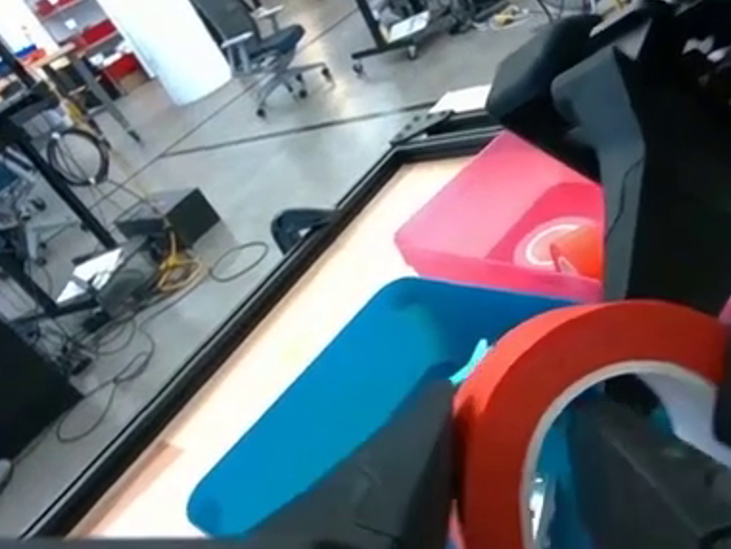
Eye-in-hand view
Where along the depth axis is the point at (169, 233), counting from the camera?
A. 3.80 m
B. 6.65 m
A
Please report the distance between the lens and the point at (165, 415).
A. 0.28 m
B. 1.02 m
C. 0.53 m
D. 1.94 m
C
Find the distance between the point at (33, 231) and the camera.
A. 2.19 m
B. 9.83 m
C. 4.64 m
C
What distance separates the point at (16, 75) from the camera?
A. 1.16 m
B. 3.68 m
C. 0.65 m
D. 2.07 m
B
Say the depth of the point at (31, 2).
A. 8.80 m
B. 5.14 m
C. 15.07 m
B
